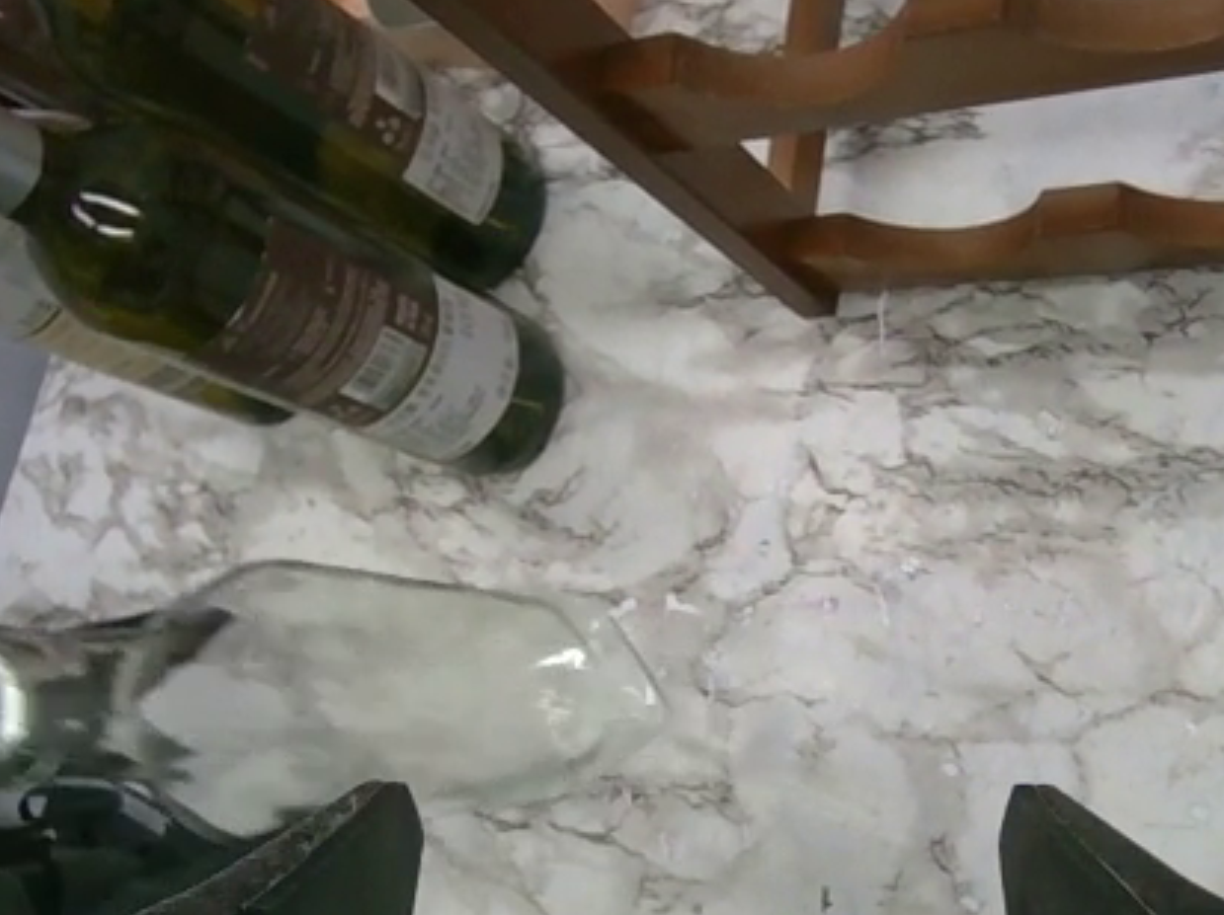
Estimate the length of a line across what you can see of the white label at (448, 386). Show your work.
Real span ≈ 6.5 cm
Edges: (417, 453), (489, 304)
Apparent span = sqrt((489 - 417)^2 + (453 - 304)^2) = 165 px
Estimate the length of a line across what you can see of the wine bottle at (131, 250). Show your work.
Real span ≈ 6.5 cm
Edges: (99, 328), (179, 137)
Apparent span = sqrt((179 - 99)^2 + (328 - 137)^2) = 207 px
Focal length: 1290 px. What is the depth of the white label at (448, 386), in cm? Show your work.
Depth = focal length * real span / apparent span = 1290 * 6.5 / 165 = 50.8 cm
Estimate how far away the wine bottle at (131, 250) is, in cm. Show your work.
Depth = focal length * real span / apparent span = 1290 * 6.5 / 207 = 40.5 cm
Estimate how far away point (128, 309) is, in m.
0.404
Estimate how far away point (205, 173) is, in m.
0.403
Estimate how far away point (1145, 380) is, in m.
0.428
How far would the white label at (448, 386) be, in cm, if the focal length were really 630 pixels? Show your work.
Depth = focal length * real span / apparent span = 630 * 6.5 / 165 = 24.8 cm
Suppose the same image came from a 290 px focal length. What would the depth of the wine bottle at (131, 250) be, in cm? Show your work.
Depth = focal length * real span / apparent span = 290 * 6.5 / 207 = 9.1 cm
